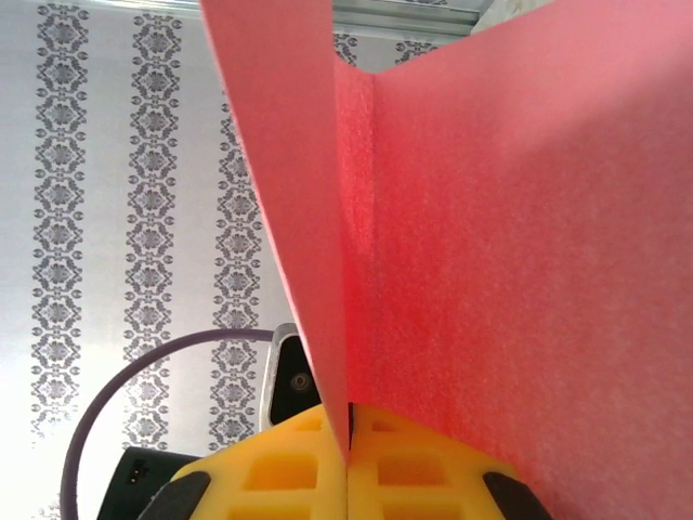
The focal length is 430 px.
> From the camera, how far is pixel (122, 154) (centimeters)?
approximately 63.5 centimeters
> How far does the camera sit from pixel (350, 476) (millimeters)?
approximately 64 millimeters
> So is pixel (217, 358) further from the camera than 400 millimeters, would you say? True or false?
true
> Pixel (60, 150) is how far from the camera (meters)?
approximately 0.619 meters
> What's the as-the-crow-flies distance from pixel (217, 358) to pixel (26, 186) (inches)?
approximately 14.7 inches
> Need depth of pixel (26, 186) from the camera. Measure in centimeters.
approximately 61.4 centimeters
